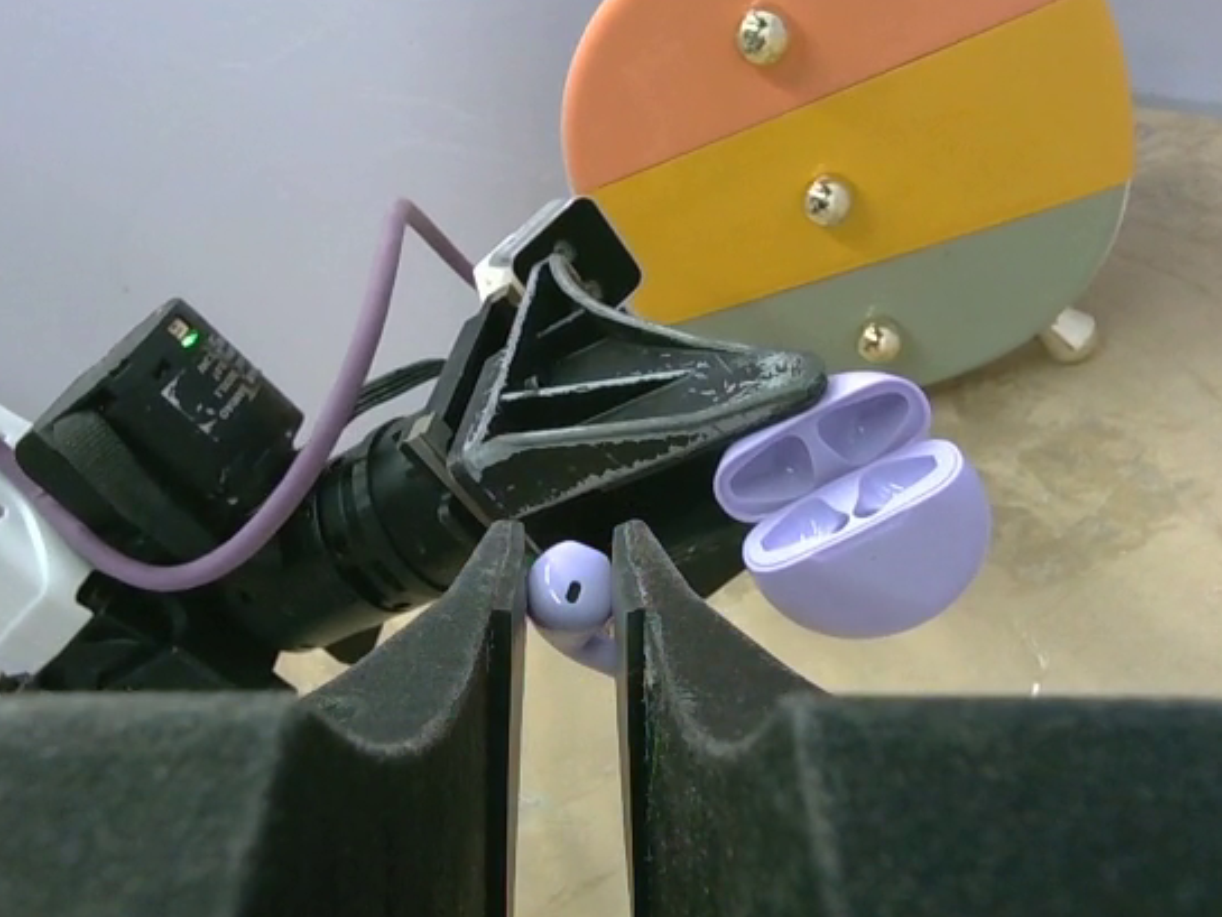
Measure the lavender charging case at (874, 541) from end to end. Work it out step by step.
Real size ~ 4.9 cm
Edge pixels: (793, 419), (927, 620)
Size in pixels = sqrt((927 - 793)**2 + (620 - 419)**2) = 242 px
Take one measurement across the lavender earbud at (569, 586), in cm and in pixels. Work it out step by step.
Real size ~ 2.0 cm
Edge pixels: (567, 543), (574, 657)
Size in pixels = sqrt((574 - 567)**2 + (657 - 543)**2) = 114 px
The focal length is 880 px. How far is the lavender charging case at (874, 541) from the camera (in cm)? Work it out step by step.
Distance from the camera = focal length * real size / size in pixels = 880 * 4.9 / 242 = 17.8 cm
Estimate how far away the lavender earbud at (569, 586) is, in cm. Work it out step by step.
Distance from the camera = focal length * real size / size in pixels = 880 * 2.0 / 114 = 15.4 cm
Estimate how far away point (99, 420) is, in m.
0.251
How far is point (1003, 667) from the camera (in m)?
0.329
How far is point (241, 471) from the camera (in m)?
0.260
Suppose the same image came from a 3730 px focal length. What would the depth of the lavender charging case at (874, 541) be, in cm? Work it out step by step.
Distance from the camera = focal length * real size / size in pixels = 3730 * 4.9 / 242 = 75.5 cm
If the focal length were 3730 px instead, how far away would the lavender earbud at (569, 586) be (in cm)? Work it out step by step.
Distance from the camera = focal length * real size / size in pixels = 3730 * 2.0 / 114 = 65.4 cm
